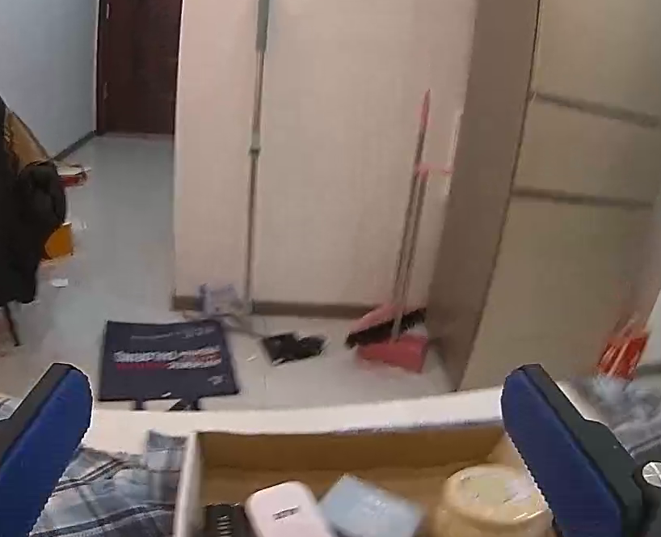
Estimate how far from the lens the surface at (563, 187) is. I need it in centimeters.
Close to 121.2 centimeters.

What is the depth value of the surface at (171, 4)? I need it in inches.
I'd say 138.0 inches.

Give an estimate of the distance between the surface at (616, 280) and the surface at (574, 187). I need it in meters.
I get 0.385 meters.

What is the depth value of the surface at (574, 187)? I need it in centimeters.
About 121.4 centimeters from the camera.

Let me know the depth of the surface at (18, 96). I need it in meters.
2.438 meters or so.

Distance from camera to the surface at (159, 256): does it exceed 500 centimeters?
no

